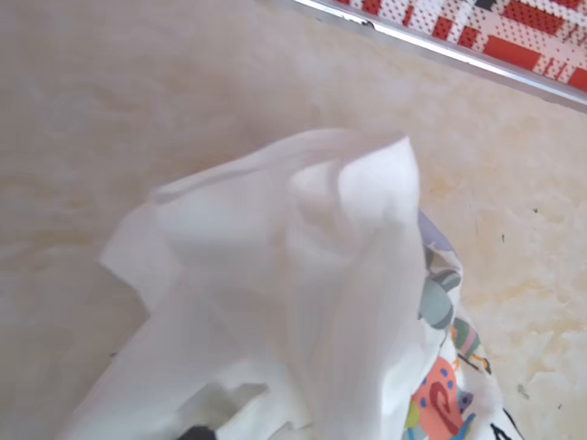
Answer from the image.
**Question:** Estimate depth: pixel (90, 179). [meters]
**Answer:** The camera is 0.297 meters from pixel (90, 179).

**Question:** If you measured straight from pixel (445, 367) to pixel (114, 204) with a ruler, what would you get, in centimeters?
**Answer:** Best guess: 22.2 centimeters.

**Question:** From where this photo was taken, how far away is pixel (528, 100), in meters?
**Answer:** Somewhere near 0.369 meters.

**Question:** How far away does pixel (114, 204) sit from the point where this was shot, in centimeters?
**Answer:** Around 29.2 centimeters.

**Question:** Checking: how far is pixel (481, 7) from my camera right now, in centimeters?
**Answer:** The camera is 38.2 centimeters from pixel (481, 7).

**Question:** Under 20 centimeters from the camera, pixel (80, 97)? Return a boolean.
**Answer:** False

